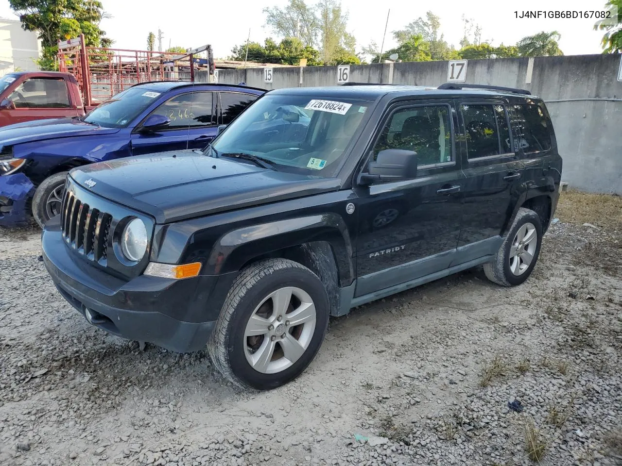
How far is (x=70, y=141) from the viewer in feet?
19.5

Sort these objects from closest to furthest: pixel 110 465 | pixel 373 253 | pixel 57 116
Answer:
pixel 110 465 → pixel 373 253 → pixel 57 116

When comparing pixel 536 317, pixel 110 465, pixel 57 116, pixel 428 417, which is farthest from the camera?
pixel 57 116

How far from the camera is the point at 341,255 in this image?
3381 millimetres

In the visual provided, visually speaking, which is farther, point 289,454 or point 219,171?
point 219,171

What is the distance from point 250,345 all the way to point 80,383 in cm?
110

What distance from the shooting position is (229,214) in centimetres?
287

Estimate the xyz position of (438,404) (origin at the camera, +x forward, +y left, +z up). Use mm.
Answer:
(3176, -798, -1071)

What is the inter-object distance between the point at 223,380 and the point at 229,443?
611 mm

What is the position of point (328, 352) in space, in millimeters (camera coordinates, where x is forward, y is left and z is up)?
(3730, -127, -876)

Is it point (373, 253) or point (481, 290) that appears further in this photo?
point (481, 290)

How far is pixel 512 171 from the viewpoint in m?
4.59

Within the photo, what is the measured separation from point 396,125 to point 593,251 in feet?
13.6

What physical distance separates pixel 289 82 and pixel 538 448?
51.7ft

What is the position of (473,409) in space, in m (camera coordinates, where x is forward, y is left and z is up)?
(3.13, -1.00, -1.09)

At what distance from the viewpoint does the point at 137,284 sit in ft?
8.93

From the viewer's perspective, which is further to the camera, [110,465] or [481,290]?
[481,290]

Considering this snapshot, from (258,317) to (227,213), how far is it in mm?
653

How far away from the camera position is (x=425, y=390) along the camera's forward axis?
332 cm

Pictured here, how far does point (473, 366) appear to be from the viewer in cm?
364

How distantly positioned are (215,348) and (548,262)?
177 inches

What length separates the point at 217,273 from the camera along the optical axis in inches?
110

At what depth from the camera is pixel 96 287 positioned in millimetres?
2854
